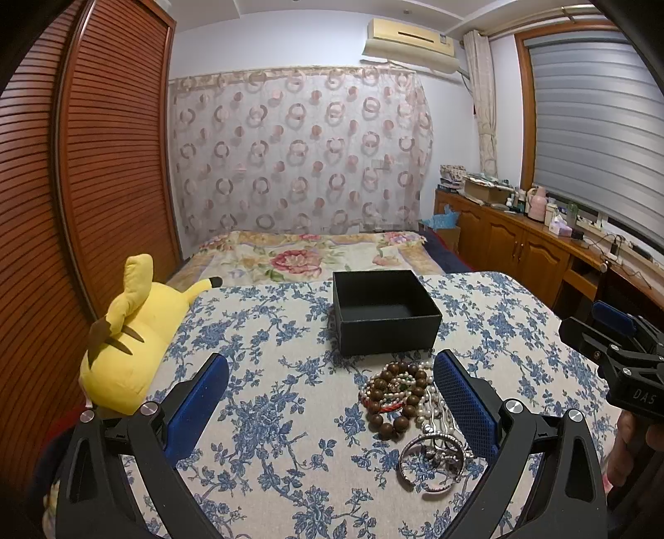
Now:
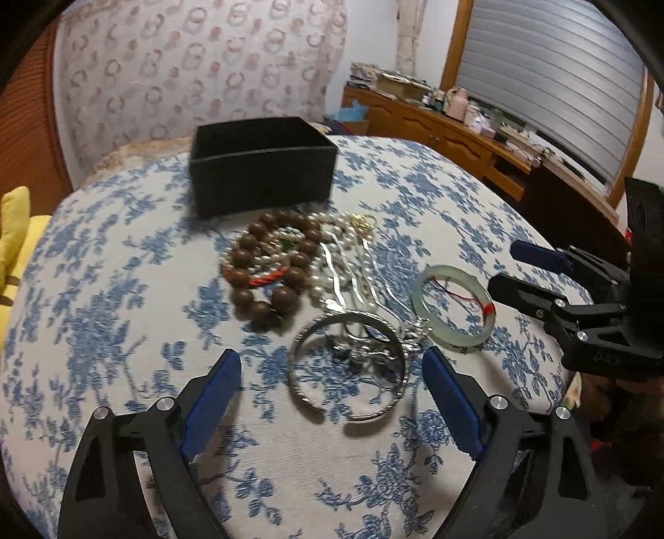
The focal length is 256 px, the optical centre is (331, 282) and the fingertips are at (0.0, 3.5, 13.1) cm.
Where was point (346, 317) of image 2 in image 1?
[435, 436]
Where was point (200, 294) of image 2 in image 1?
[346, 412]
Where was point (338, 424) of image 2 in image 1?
[419, 493]
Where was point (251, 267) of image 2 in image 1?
[381, 400]
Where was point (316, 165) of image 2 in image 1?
[426, 327]
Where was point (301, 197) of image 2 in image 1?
[413, 346]
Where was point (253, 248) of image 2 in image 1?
[383, 389]
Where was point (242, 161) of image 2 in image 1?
[376, 324]
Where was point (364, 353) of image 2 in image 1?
[442, 456]
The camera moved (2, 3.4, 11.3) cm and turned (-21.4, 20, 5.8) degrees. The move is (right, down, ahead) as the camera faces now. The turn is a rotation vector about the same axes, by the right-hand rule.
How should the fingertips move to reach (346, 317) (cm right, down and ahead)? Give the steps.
Match in image 1: (435, 436)
Lens distortion: too large to triangulate
Estimated depth ≈ 14.0 cm
Right of the camera = (x - centre x) × depth / focal length = (346 - 331) × 14.0 / 256 = 0.8 cm
Down from the camera = (y - centre y) × depth / focal length = (317 - 282) × 14.0 / 256 = 1.9 cm
Offset = (right, down, depth) - fingertips = (0.8, 1.9, 14.0) - (0.0, 3.5, 13.1) = (0.8, -1.6, 0.9) cm
Would the fingertips close on that exact spot? maybe
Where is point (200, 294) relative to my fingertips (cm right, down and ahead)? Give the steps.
Match in image 1: (346, 412)
Lens distortion: too large to triangulate
Estimated depth ≈ 15.3 cm
Right of the camera ≈ -8.6 cm
Down from the camera ≈ 0.8 cm
Offset = (right, down, depth) - fingertips = (-8.6, 0.8, 15.3) - (0.0, 3.5, 13.1) = (-8.6, -2.7, 2.2) cm
Would the fingertips close on that exact spot? no
